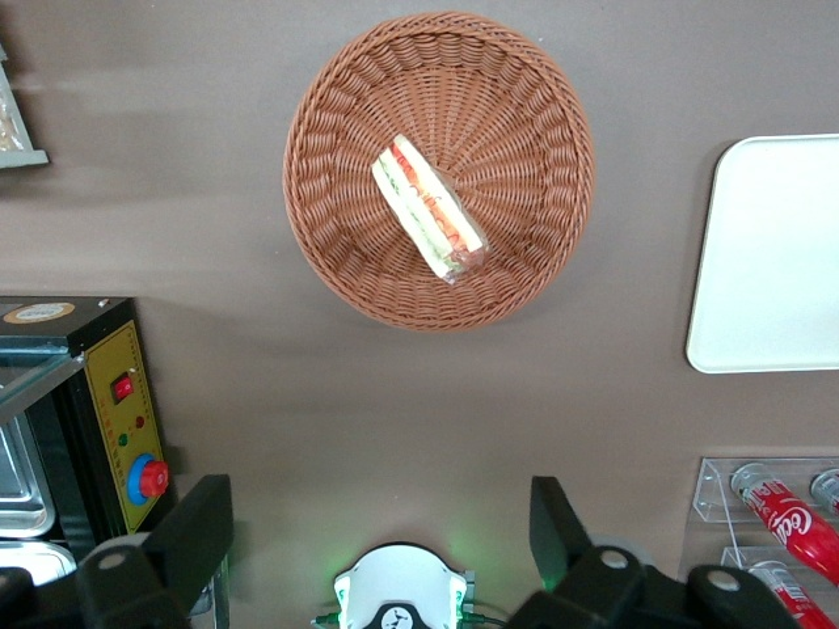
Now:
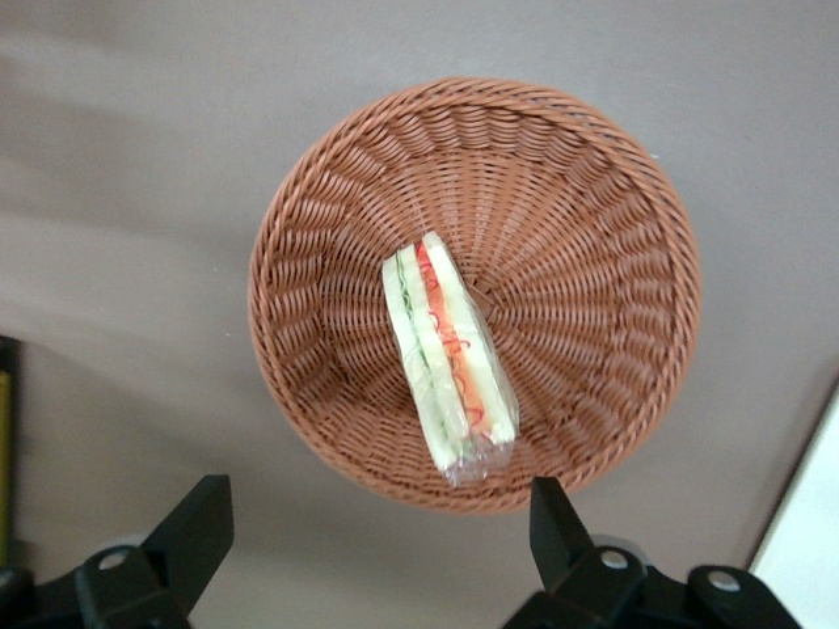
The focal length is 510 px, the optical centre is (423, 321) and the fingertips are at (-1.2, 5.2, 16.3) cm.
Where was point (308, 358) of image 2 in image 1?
[338, 249]
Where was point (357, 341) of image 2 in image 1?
[368, 230]
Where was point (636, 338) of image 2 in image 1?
[558, 173]
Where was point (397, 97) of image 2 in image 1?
[351, 45]
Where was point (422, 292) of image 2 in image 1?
[402, 175]
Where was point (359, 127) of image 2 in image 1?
[332, 73]
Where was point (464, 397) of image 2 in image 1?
[445, 230]
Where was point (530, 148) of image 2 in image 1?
[450, 57]
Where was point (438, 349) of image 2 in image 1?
[421, 207]
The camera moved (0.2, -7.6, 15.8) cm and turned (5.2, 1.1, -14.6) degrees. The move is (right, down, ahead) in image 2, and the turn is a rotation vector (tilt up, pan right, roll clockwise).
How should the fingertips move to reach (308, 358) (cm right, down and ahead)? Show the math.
Same point in image 1: (338, 249)
Lens distortion: small
With the camera's turn undone = (338, 249) rotated by (-5.2, -1.1, 14.6) degrees = (344, 275)
Disparity in y = 275 - 358 = -83 px
Pixels from centre = 275 - 321 = -46 px
Depth = (focal length × move down - pixels from centre × move ahead) / disparity = (510 × (-7.6) - (-46) × 15.8) / (-83) = (-3876 - (-726.8)) / (-83) = -3149.2 / (-83) = 37.9 cm
Right of the camera = (x - centre x) × depth / focal length = (308 - 423) × 37.9 / 510 = -8.5 cm
Down from the camera = (y - centre y) × depth / focal length = (358 - 321) × 37.9 / 510 = 2.7 cm
From the fingertips = (right, down, depth) - fingertips = (-8.5, 2.7, 37.9) - (-1.2, 5.2, 16.3) = (-7.3, -2.5, 21.6) cm
Between the fingers? no
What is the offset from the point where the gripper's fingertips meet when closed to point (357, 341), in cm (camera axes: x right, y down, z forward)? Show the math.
Same point in image 1: (368, 230)
Lens distortion: small
With the camera's turn undone = (368, 230) rotated by (-5.2, -1.1, 14.6) degrees = (378, 265)
Disparity in y = 265 - 341 = -76 px
Pixels from centre = 265 - 321 = -56 px
Depth = (focal length × move down - pixels from centre × move ahead) / disparity = (510 × (-7.6) - (-56) × 15.8) / (-76) = (-3876 - (-884.8)) / (-76) = -2991.2 / (-76) = 39.4 cm
Right of the camera = (x - centre x) × depth / focal length = (357 - 423) × 39.4 / 510 = -5.1 cm
Down from the camera = (y - centre y) × depth / focal length = (341 - 321) × 39.4 / 510 = 1.5 cm
From the fingertips = (right, down, depth) - fingertips = (-5.1, 1.5, 39.4) - (-1.2, 5.2, 16.3) = (-3.9, -3.7, 23.1) cm
Between the fingers? no
